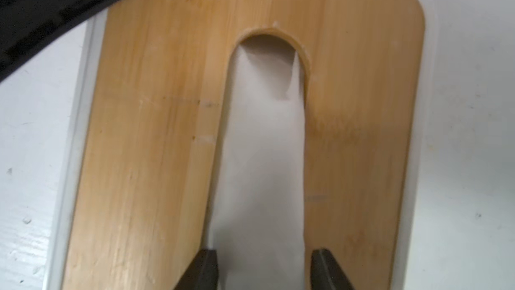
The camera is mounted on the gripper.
Taken left-right from the claw, the bamboo lid @ (153,114) is located 3.7 centimeters to the left.
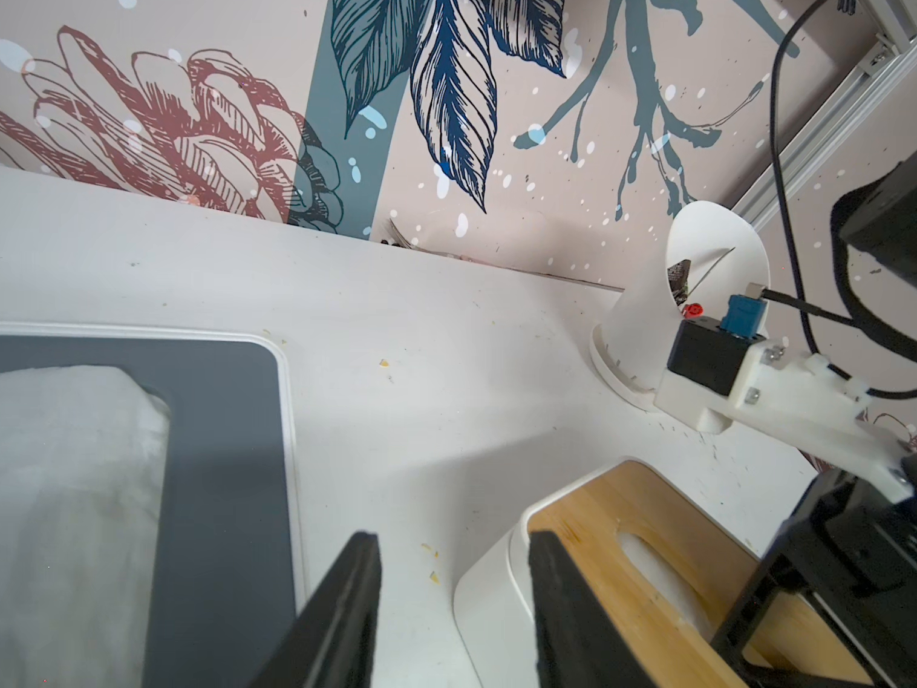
Taken left-right from the claw, the dark tray @ (225,465) is located 12.4 centimeters to the left.
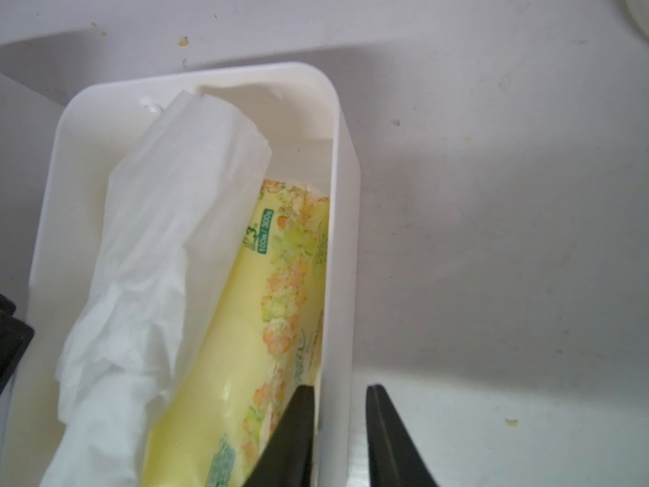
Taken left-right from the claw, the tissue pack @ (216,338) is located 4.4 centimeters to the left.
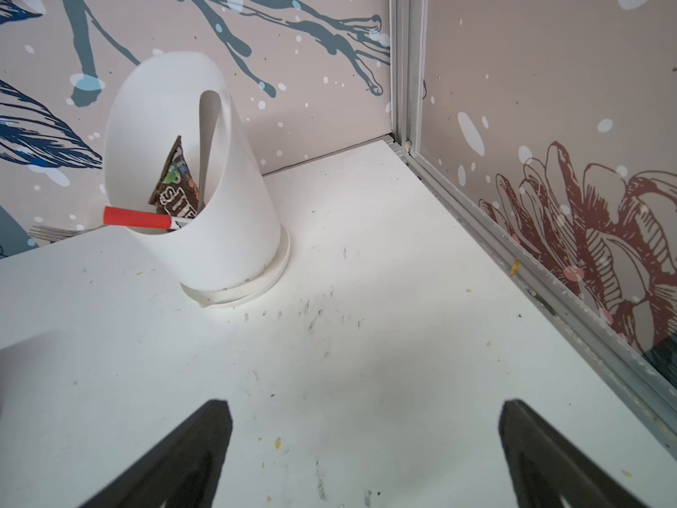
Taken left-right from the claw, the white utensil holder @ (217,219) is located 11.3 centimeters to the left.
